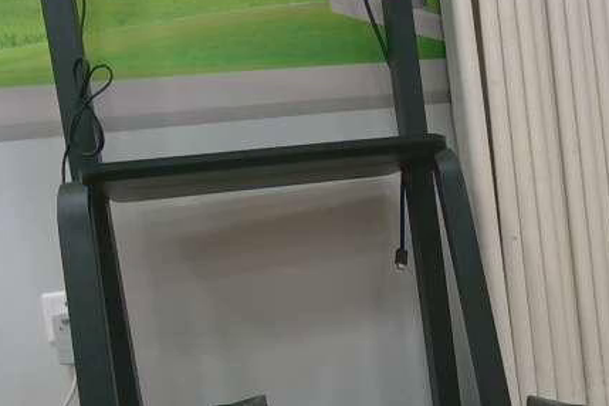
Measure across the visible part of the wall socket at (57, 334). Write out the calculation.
Real span ≈ 11.9 cm
Endpoints: (53, 293), (61, 364)
Apparent span = sqrt((61 - 53)^2 + (364 - 293)^2) = 71 px
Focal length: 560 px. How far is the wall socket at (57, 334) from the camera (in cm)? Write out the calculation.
Distance from the camera = focal length * real span / apparent span = 560 * 11.9 / 71 = 93.9 cm
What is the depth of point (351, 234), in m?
1.038
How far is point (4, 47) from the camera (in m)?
0.884
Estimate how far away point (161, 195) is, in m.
0.836
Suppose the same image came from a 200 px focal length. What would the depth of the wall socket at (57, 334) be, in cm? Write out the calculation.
Distance from the camera = focal length * real span / apparent span = 200 * 11.9 / 71 = 33.5 cm
